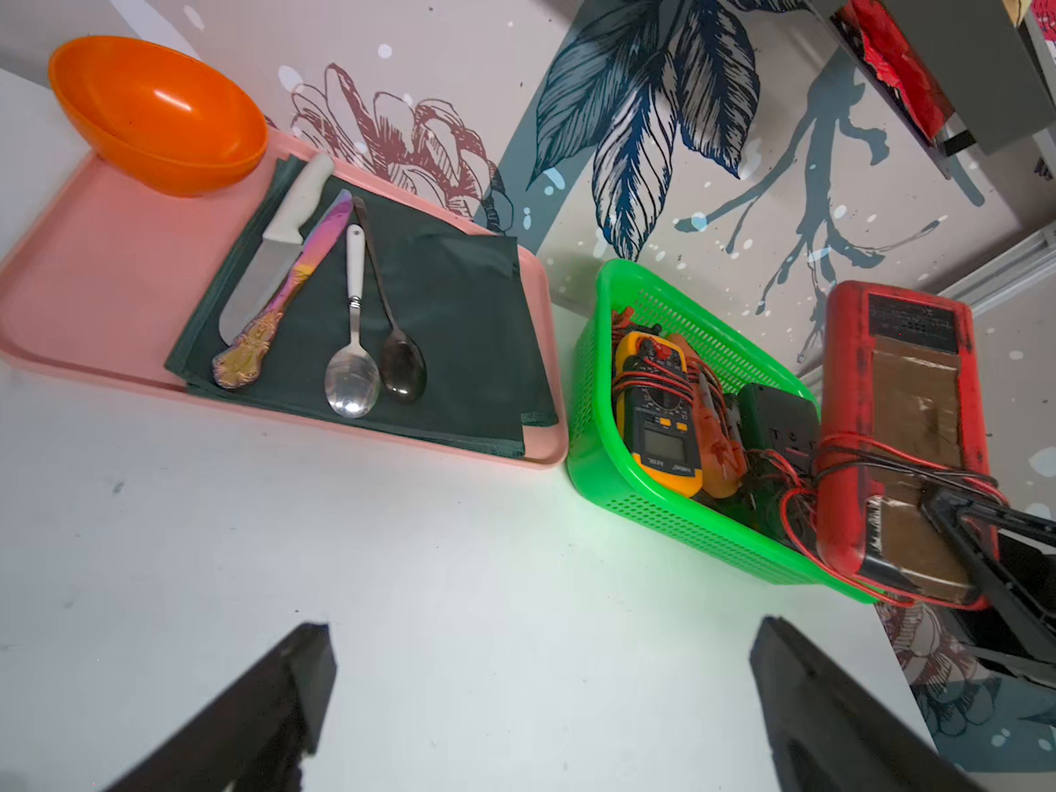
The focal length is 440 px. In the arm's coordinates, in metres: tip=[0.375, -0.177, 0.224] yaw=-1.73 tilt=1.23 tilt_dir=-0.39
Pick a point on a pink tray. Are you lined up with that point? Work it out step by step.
Pink tray: pixel (90, 288)
Spot straight below the gripper: (320, 723)
Gap right in the image ≈ -0.194 m
Gap up in the image ≈ 0.193 m
Image right, in the arm's axes = (cos(yaw), sin(yaw)) = (cos(-1.73), sin(-1.73)) = (-0.159, -0.987)
Image up, in the arm's axes = (-sin(yaw), cos(yaw)) = (0.987, -0.159)
Move = gap right × image right + gap up × image up = -0.194 × (-0.159, -0.987) + 0.193 × (0.987, -0.159) = (0.221, 0.161) m
Target = tip + move = (0.375, -0.177) + (0.221, 0.161) = (0.596, -0.016) m
Length of the move = √(0.221² + 0.161²) = 0.273 m
Lined up (within 0.02 m)? 0.273 ≥ 0.02, so no
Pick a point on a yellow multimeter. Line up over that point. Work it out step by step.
Yellow multimeter: pixel (664, 412)
Spot straight below the gripper: (320, 723)
Gap right in the image ≈ 0.196 m
Gap up in the image ≈ 0.208 m
Image right, in the arm's axes = (cos(yaw), sin(yaw)) = (cos(-1.73), sin(-1.73)) = (-0.159, -0.987)
Image up, in the arm's axes = (-sin(yaw), cos(yaw)) = (0.987, -0.159)
Move = gap right × image right + gap up × image up = 0.196 × (-0.159, -0.987) + 0.208 × (0.987, -0.159) = (0.174, -0.227) m
Target = tip + move = (0.375, -0.177) + (0.174, -0.227) = (0.549, -0.404) m
Length of the move = √(0.174² + (-0.227)²) = 0.286 m
Lined up already (within 0.02 m)? 0.286 ≥ 0.02, so no
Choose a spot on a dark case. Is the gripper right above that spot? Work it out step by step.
Dark case: pixel (781, 417)
Spot straight below the gripper: (320, 723)
Gap right in the image ≈ 0.352 m
Gap up in the image ≈ 0.252 m
Image right, in the arm's axes = (cos(yaw), sin(yaw)) = (cos(-1.73), sin(-1.73)) = (-0.159, -0.987)
Image up, in the arm's axes = (-sin(yaw), cos(yaw)) = (0.987, -0.159)
Move = gap right × image right + gap up × image up = 0.352 × (-0.159, -0.987) + 0.252 × (0.987, -0.159) = (0.193, -0.387) m
Target = tip + move = (0.375, -0.177) + (0.193, -0.387) = (0.568, -0.564) m
Length of the move = √(0.193² + (-0.387)²) = 0.432 m
Lined up (within 0.02 m)? 0.432 ≥ 0.02, so no
